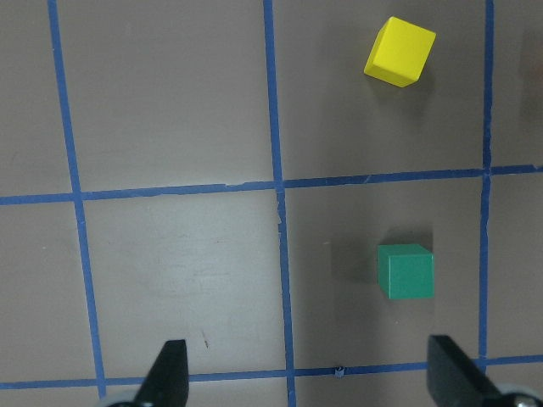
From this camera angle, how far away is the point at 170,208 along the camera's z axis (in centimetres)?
46.7

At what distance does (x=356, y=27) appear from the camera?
0.437 metres

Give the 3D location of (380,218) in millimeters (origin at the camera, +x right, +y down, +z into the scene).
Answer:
(127, 16, 467)

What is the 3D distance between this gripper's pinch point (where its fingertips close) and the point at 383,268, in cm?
31.1

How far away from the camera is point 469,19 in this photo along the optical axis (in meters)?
0.435

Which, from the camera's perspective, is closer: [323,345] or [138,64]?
[138,64]

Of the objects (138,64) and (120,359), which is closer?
(138,64)

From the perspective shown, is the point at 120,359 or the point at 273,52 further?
the point at 120,359

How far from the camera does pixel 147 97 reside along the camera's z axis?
449 mm

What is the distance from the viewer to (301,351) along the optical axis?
1.613 feet

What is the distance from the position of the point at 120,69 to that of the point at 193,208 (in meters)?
0.178

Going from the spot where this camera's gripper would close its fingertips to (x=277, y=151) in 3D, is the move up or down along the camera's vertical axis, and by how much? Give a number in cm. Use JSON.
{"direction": "up", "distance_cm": 12.0}

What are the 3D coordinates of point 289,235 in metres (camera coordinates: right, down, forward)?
(0.019, 0.036, 0.471)

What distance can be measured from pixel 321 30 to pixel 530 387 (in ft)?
1.670

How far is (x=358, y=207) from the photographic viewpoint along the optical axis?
0.465 m

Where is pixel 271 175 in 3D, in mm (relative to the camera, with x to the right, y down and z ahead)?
(-2, -35, 461)

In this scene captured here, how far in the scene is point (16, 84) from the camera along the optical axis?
447mm

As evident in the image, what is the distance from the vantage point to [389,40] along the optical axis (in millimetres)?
391

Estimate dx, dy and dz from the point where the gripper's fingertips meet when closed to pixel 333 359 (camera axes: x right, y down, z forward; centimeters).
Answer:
(6.3, 13.7, 33.3)

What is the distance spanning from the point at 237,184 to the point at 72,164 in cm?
19.4

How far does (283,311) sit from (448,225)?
0.733 feet

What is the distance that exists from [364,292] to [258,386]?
0.180m

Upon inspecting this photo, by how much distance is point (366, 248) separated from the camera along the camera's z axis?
0.472 metres

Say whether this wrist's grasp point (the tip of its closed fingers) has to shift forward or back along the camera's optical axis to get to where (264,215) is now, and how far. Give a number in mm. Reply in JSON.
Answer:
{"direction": "forward", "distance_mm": 307}

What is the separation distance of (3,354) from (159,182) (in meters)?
0.301
